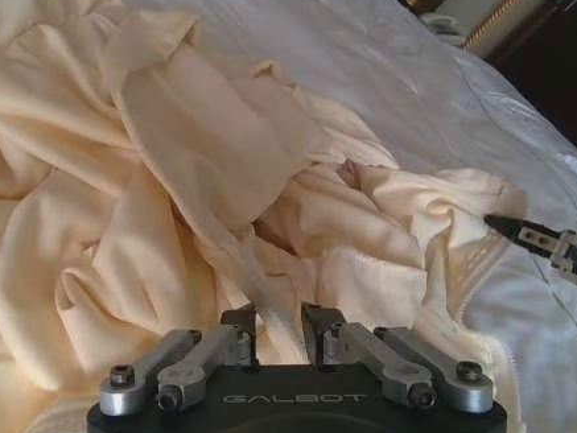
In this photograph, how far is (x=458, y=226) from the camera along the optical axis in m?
0.415

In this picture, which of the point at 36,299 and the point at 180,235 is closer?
the point at 36,299

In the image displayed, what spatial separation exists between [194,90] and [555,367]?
46.8cm

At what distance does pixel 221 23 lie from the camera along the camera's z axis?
62.3 cm

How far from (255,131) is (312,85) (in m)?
0.415

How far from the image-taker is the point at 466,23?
2568 millimetres

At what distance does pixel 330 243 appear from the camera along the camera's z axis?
323mm

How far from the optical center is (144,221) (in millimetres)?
201

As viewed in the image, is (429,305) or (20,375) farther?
(429,305)

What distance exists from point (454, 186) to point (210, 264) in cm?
26.0

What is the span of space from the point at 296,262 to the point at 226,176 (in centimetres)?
6.5

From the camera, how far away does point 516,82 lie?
2.193m

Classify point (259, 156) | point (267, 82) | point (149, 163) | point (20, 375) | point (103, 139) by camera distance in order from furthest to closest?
point (267, 82), point (259, 156), point (103, 139), point (149, 163), point (20, 375)

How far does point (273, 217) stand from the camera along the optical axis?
34.1 centimetres

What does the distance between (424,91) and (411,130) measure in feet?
0.986

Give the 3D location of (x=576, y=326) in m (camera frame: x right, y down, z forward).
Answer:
(0.352, 0.135, 0.666)

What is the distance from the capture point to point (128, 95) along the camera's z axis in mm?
237

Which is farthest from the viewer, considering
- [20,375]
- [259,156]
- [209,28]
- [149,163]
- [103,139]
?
[209,28]

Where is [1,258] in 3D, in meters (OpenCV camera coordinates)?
(-0.101, 0.015, 0.176)

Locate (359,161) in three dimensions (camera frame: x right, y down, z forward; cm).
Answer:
(5.7, -4.5, 42.5)

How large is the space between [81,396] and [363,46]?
942 mm

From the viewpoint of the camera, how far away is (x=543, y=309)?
0.640 m

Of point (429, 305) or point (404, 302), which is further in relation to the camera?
point (429, 305)
